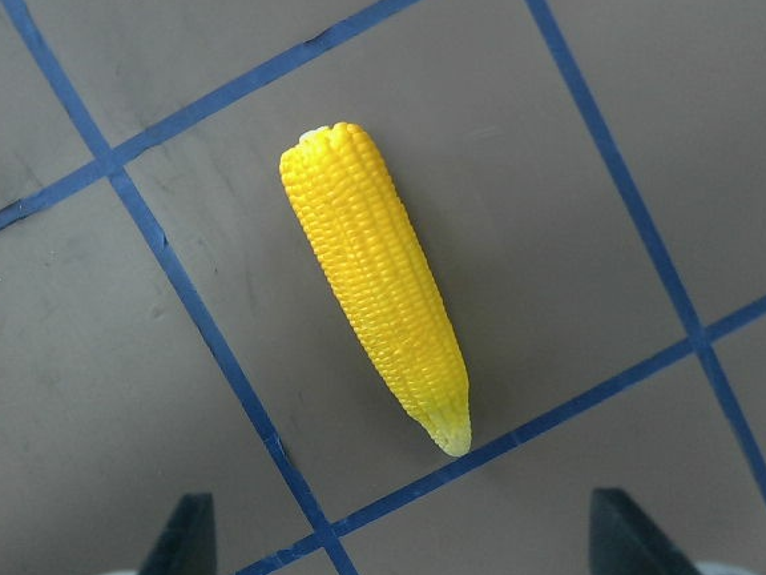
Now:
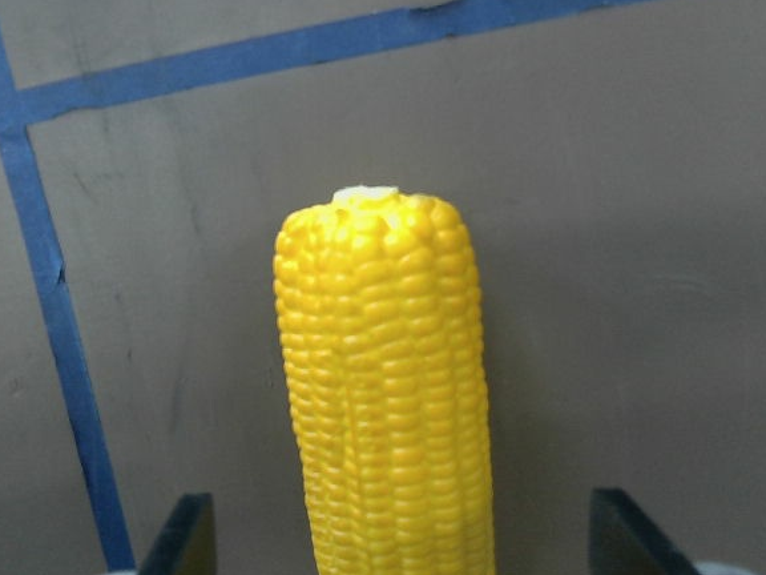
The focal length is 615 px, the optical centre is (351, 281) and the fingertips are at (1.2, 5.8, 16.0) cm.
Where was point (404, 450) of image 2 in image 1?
[372, 238]
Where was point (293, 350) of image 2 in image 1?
[306, 216]
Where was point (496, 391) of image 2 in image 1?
[415, 219]
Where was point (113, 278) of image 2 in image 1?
[194, 232]
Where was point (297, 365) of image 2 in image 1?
[310, 221]
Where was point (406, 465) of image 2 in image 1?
[375, 244]
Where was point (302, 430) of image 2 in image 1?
[323, 255]
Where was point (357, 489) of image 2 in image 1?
[358, 265]
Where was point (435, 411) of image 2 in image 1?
[380, 215]
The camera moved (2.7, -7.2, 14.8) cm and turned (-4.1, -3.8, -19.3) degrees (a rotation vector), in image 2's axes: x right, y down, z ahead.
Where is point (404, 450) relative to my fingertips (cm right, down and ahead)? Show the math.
Match in image 1: (372, 238)
Lens distortion: small
With the camera's turn undone = (372, 238) rotated by (4.1, 3.8, 19.3) degrees = (433, 210)
Disparity in y = 210 - 450 = -240 px
Pixels from centre = 210 - 281 = -71 px
Depth = (focal length * move down - pixels from centre * move ahead) / disparity = (615 * (-7.2) - (-71) * 14.8) / (-240) = (-4428 - (-1050.8)) / (-240) = -3377.2 / (-240) = 14.1 cm
Right of the camera = (x - centre x) * depth / focal length = (404 - 351) * 14.1 / 615 = 1.2 cm
Down from the camera = (y - centre y) * depth / focal length = (450 - 281) * 14.1 / 615 = 3.9 cm
From the fingertips = (right, down, depth) - fingertips = (1.2, 3.9, 14.1) - (1.2, 5.8, 16.0) = (0.0, -1.9, -1.9) cm
Between the fingers? no
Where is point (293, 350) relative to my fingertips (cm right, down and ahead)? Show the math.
Match in image 1: (306, 216)
Lens distortion: small
With the camera's turn undone = (306, 216) rotated by (4.1, 3.8, 19.3) degrees = (377, 167)
Disparity in y = 167 - 350 = -183 px
Pixels from centre = 167 - 281 = -114 px
Depth = (focal length * move down - pixels from centre * move ahead) / disparity = (615 * (-7.2) - (-114) * 14.8) / (-183) = (-4428 - (-1687.2)) / (-183) = -2740.8 / (-183) = 15.0 cm
Right of the camera = (x - centre x) * depth / focal length = (293 - 351) * 15.0 / 615 = -1.4 cm
Down from the camera = (y - centre y) * depth / focal length = (350 - 281) * 15.0 / 615 = 1.7 cm
From the fingertips = (right, down, depth) - fingertips = (-1.4, 1.7, 15.0) - (1.2, 5.8, 16.0) = (-2.6, -4.1, -1.0) cm
Between the fingers? no
